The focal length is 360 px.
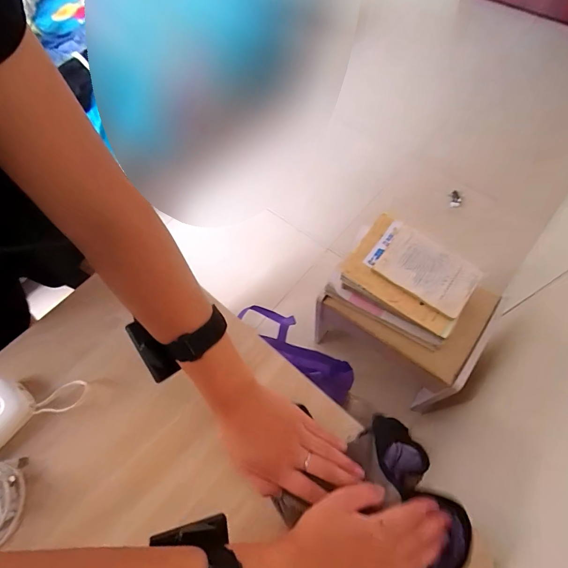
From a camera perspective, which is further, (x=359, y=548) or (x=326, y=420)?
(x=326, y=420)

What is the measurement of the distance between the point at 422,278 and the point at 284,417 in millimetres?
525

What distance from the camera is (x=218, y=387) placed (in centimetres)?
36.7

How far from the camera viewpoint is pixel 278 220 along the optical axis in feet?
4.963

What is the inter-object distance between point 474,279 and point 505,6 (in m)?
1.617

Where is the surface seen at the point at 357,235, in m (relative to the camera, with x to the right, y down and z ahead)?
(0.272, -0.178, 1.325)

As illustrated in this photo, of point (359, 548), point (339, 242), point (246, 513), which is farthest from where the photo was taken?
point (339, 242)

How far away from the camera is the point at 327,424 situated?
1.394 ft

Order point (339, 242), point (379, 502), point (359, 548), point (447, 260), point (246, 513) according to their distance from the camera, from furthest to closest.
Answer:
point (339, 242), point (447, 260), point (246, 513), point (379, 502), point (359, 548)

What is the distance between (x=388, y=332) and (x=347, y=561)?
1.931 ft

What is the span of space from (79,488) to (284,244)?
3.737 feet

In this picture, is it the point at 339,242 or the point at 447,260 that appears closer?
the point at 447,260

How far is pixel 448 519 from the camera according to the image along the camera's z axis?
1.213ft

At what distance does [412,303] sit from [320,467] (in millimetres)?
495

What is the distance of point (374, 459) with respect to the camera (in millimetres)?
396

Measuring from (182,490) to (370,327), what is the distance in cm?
58.8

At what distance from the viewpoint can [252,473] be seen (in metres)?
0.379

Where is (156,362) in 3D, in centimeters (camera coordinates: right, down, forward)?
(-13.0, 8.0, 36.6)

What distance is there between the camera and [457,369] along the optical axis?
0.802 meters

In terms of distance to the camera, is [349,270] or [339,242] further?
[339,242]

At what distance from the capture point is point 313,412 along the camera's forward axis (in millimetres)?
430

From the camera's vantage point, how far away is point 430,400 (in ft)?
3.055

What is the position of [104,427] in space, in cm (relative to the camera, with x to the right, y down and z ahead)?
(-22.2, 17.8, 44.6)
